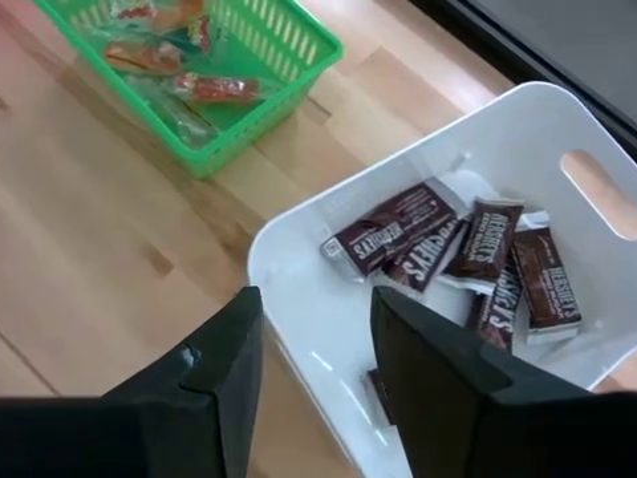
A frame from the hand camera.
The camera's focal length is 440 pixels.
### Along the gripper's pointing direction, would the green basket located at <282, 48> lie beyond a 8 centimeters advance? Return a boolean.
True

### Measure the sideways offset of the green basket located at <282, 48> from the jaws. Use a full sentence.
To be in line with the green basket located at <282, 48>, the fingertips should slide 1.4 centimeters left.

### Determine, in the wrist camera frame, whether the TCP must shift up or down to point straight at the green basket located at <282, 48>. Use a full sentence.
To be aimed dead at the green basket located at <282, 48>, I should move in my camera view up.

